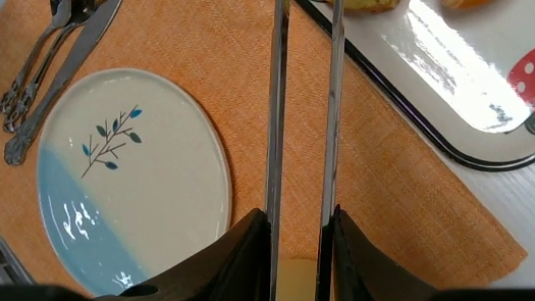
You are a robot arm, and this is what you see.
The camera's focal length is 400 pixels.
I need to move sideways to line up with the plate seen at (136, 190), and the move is 15 centimeters to the left.
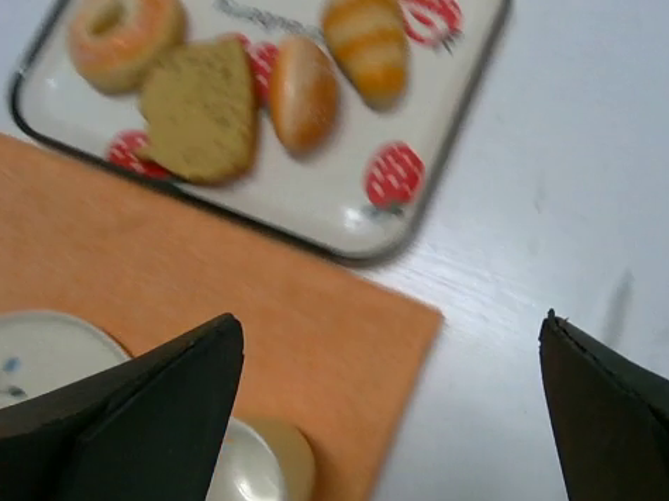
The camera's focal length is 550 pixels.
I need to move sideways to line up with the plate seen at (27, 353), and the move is 28 centimeters to the left.
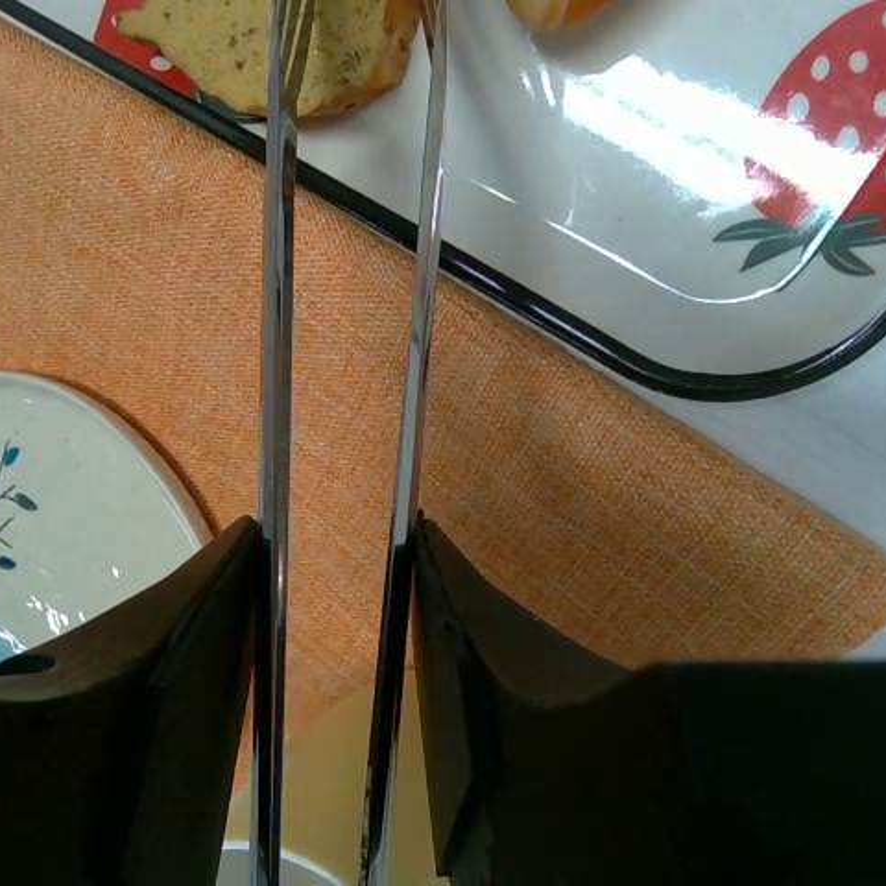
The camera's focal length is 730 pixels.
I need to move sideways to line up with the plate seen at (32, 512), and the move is 14 centimeters to the left.
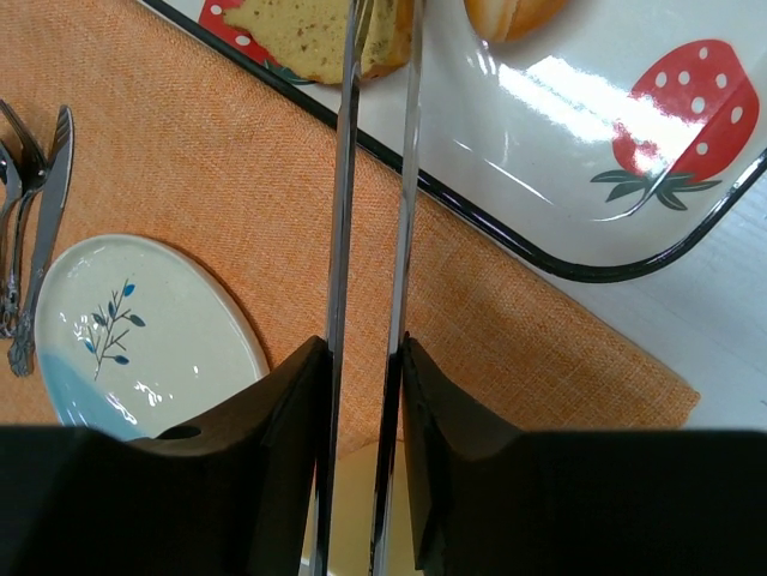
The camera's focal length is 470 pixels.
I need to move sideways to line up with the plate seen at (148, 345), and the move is 15 centimeters to the left.
